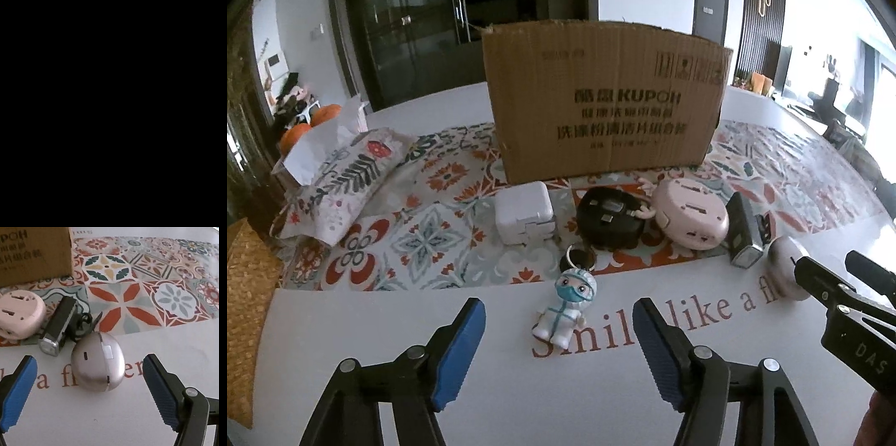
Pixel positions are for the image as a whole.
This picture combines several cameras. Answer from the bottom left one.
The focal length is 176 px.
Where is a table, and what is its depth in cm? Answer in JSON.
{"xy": [214, 371], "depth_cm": 16.5}
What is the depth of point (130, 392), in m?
0.158
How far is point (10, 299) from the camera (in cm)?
19.9
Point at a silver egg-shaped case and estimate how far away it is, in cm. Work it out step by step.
Location: (97, 362)
Endpoints: (70, 361), (124, 361)
Span in pixels = 124 − 70 = 54 px
Actual span ≈ 5.1 cm
Depth = focal length × actual span ÷ span in pixels = 176 × 5.1 ÷ 54 = 16.6 cm
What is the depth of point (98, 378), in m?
0.146
